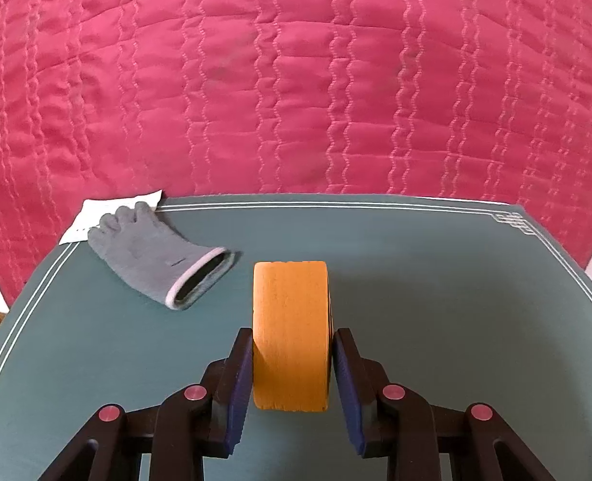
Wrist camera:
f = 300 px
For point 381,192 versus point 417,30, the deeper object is point 381,192.
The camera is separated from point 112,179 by 392 mm.
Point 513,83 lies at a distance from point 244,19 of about 432 mm.
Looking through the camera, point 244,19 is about 306 mm away.
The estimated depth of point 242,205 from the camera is 401 mm.
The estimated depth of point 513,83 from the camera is 349 mm.
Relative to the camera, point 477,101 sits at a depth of 373 mm.
